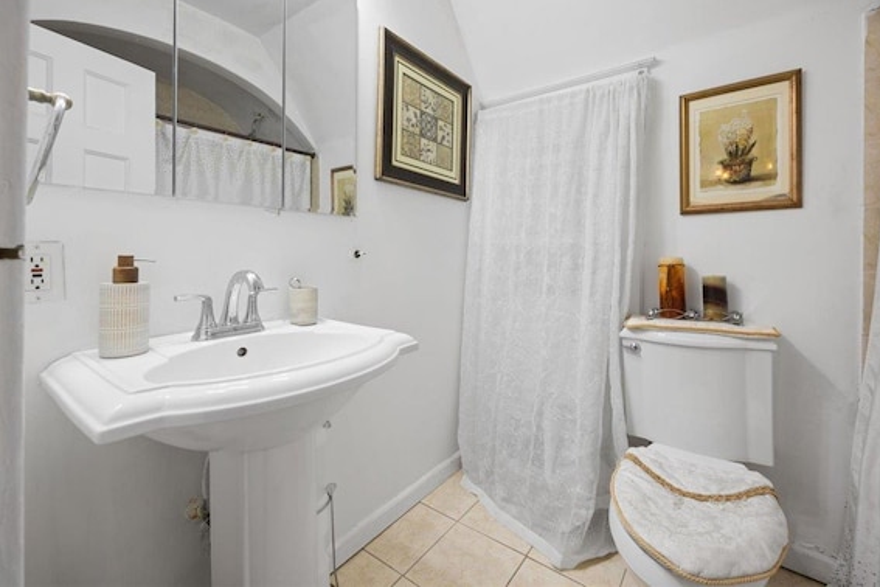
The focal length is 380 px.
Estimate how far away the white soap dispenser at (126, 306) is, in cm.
74.7
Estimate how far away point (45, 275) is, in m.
0.723
